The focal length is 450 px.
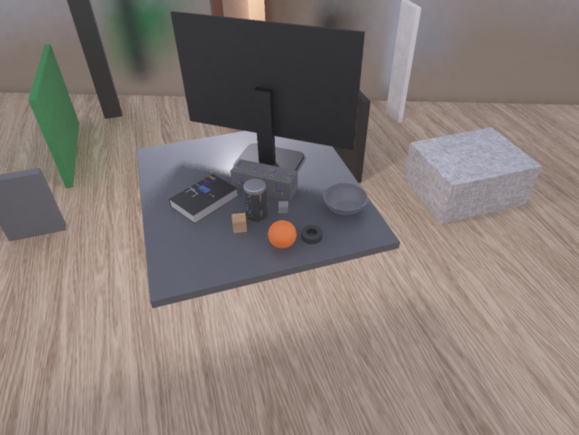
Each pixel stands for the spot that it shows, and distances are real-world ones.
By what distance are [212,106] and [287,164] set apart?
1.058 ft

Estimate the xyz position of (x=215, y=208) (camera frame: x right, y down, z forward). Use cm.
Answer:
(-23.1, -2.8, 138.7)

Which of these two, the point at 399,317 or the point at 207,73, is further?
the point at 399,317

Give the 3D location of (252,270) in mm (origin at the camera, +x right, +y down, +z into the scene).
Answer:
(-100, 143, 1198)

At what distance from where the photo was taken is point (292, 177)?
54.75 inches

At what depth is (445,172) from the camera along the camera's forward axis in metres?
2.519

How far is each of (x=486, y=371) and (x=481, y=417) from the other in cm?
21.3

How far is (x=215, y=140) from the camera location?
1.702m

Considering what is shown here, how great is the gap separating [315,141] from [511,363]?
133.3cm

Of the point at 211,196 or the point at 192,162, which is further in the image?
the point at 192,162

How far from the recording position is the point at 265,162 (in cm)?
155.5

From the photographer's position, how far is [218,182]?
1.448 meters

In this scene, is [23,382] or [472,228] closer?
[23,382]

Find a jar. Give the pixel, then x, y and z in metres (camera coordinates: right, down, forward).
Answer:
(255,200), at (-0.097, -0.049, 1.285)

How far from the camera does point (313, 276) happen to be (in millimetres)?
2329

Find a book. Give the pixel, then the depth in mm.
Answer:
(203, 198), 1387 mm

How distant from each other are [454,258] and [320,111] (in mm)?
1411

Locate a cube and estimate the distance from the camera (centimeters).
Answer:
(239, 222), 128.8 centimeters

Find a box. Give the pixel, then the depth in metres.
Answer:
(272, 176), 1.398 metres

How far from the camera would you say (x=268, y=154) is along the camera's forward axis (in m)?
1.531

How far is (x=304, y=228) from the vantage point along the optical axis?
4.248 ft
